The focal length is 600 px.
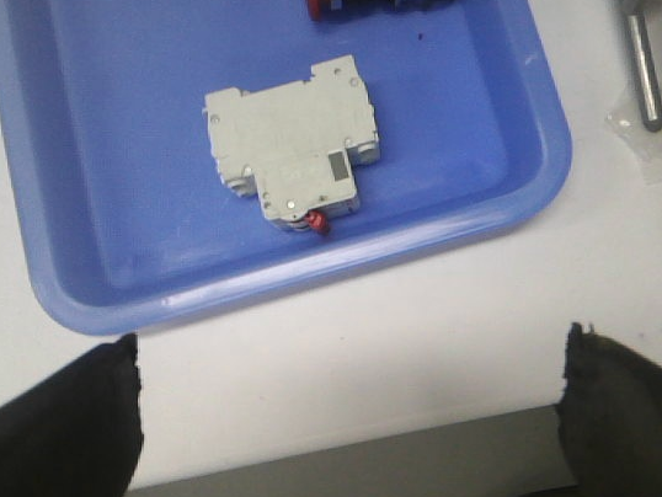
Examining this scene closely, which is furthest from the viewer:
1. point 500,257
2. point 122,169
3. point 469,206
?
point 122,169

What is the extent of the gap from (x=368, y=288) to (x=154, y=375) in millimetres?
117

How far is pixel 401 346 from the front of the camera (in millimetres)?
301

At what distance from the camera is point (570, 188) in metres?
0.304

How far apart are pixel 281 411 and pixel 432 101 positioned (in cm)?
17.6

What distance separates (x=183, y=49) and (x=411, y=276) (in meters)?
0.174

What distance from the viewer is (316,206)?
275 millimetres

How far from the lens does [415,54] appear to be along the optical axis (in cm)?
31.7

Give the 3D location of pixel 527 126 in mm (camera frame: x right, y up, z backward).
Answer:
(93, 58, -284)

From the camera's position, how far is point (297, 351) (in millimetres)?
306

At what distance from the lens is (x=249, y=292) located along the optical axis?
0.284m

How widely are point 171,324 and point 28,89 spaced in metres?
0.138

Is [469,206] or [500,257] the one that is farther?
[500,257]

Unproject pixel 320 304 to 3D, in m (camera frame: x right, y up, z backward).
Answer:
(-0.005, -0.029, -0.308)

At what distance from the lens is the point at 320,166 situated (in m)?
0.277

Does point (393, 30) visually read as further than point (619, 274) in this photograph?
Yes

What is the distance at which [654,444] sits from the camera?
7.6 centimetres

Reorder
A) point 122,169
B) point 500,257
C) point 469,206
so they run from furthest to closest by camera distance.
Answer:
1. point 122,169
2. point 500,257
3. point 469,206

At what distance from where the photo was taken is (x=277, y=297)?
12.21 inches

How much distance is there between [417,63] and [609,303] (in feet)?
0.511

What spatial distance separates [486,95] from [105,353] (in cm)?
26.4

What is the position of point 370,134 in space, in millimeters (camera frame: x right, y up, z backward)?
(18, 52, -274)

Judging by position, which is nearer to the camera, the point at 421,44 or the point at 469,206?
the point at 469,206
